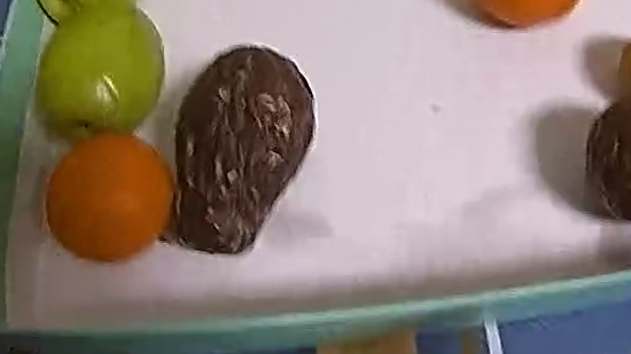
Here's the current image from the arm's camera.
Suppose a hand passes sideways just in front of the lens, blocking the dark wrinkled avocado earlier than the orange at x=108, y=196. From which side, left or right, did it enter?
Right.
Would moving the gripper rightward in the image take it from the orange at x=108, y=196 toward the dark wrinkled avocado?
Yes.
